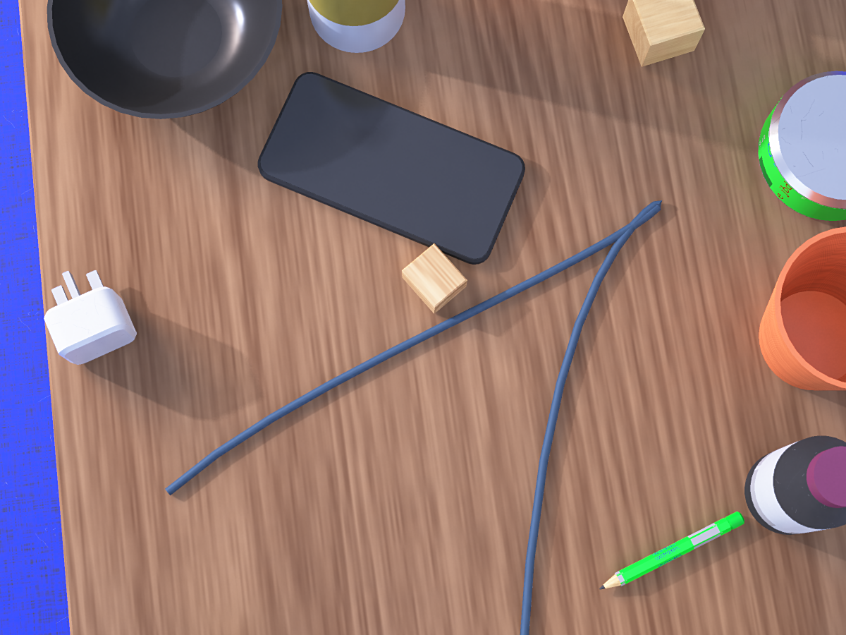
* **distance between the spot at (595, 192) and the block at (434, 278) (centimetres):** 11.5
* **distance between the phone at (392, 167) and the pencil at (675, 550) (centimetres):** 27.9
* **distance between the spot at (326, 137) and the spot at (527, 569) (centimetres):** 28.3
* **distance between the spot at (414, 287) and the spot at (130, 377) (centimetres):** 17.5
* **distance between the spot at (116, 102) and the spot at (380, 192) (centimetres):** 16.4
